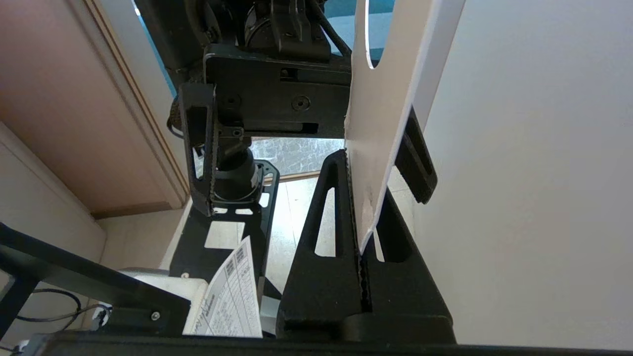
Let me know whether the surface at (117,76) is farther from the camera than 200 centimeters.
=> nope
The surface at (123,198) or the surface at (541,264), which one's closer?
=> the surface at (541,264)
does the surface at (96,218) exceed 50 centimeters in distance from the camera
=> yep
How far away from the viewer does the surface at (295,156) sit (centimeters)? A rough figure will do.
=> 137 centimeters
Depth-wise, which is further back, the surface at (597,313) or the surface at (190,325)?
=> the surface at (597,313)
